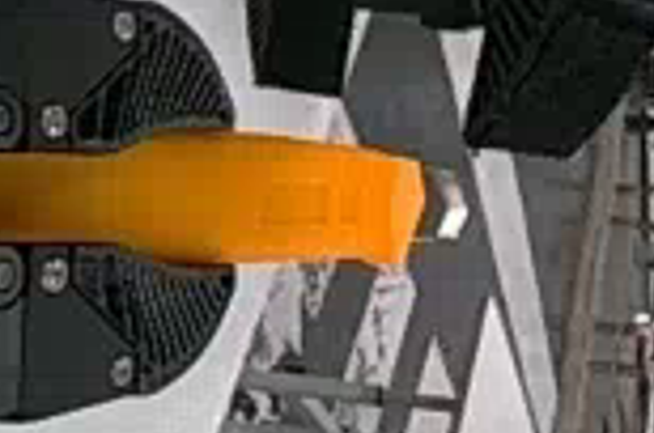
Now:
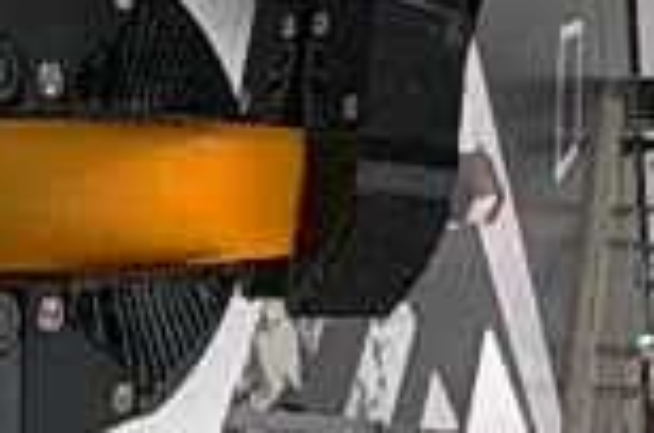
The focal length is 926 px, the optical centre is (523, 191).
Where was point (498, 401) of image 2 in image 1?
[498, 372]
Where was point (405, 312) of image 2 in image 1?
[406, 281]
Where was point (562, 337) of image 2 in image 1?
[561, 314]
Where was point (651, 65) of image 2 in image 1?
out of view
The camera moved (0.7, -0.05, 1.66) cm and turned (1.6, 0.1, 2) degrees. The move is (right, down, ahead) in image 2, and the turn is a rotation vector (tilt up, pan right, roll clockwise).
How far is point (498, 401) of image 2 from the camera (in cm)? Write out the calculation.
Same point in image 1: (498, 372)
Lens distortion: small
With the camera's turn undone = (498, 372) rotated by (-1.6, -0.1, -2) degrees = (503, 400)
Disparity in x = 503 - 498 = 5 px, too small to triangulate
Depth by eye: about 149.8 cm
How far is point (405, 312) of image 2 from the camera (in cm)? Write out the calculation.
Same point in image 1: (406, 281)
Lens distortion: small
With the camera's turn undone = (406, 281) rotated by (-1.6, -0.1, -2) degrees = (408, 311)
Disparity in x = 408 - 405 = 3 px, too small to triangulate
Depth by eye: about 334.7 cm
